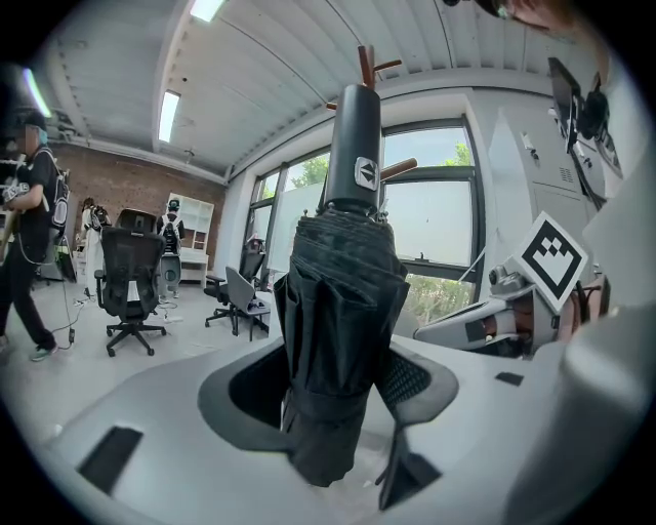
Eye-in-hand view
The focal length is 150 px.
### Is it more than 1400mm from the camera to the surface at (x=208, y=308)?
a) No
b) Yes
b

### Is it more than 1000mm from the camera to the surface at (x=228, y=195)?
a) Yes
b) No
a

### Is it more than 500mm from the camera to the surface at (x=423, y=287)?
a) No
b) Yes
b

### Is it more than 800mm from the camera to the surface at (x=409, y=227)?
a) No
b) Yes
b

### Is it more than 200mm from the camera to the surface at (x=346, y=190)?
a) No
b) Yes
a

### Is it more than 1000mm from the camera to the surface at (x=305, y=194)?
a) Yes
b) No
a

